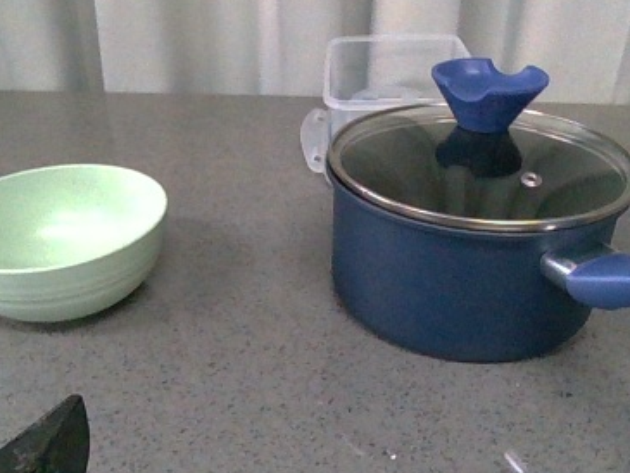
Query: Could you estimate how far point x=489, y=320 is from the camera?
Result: The camera is separated from point x=489, y=320 by 350 millimetres.
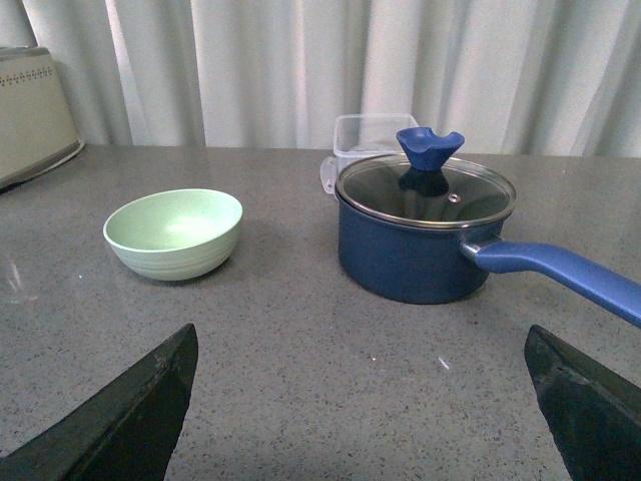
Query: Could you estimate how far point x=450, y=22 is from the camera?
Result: The camera is separated from point x=450, y=22 by 654 millimetres.
